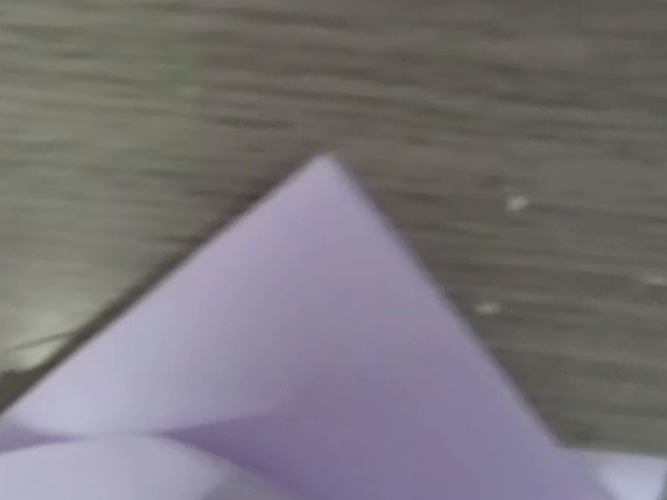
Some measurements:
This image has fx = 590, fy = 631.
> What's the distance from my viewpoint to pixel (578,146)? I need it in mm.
83 mm
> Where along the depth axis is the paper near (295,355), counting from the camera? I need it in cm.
8.6 cm
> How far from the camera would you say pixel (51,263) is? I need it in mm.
80 mm
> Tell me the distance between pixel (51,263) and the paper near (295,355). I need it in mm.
38 mm
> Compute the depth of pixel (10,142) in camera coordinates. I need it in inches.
2.9 in
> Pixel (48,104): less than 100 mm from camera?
yes
